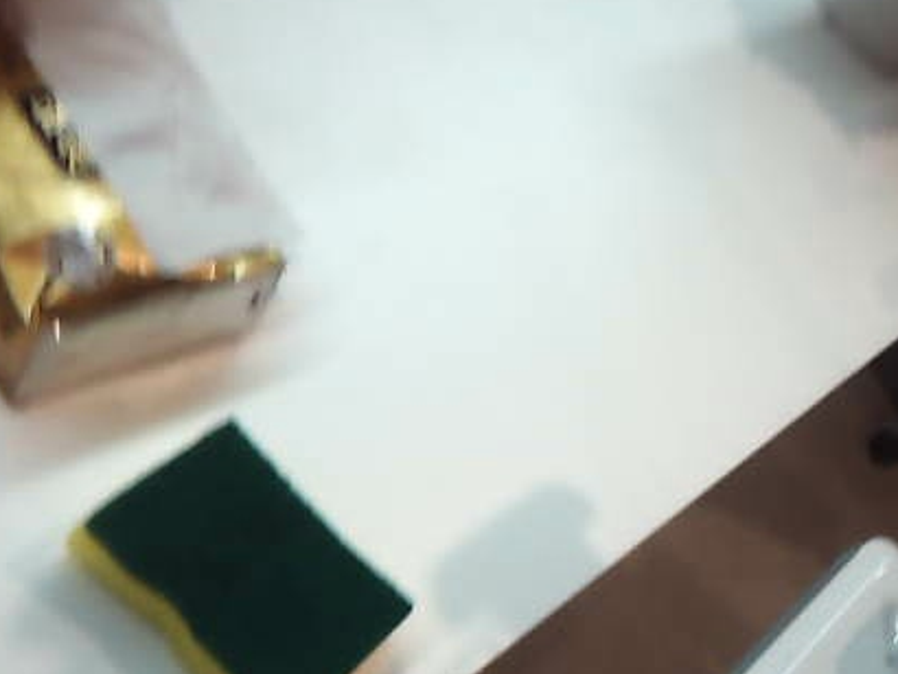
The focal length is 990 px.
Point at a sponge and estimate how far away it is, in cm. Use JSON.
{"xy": [209, 548], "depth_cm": 34.7}
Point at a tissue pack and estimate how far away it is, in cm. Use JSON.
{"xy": [42, 265], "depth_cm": 32.9}
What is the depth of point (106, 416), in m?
0.379
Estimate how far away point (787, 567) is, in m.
1.772
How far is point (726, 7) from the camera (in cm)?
80.1
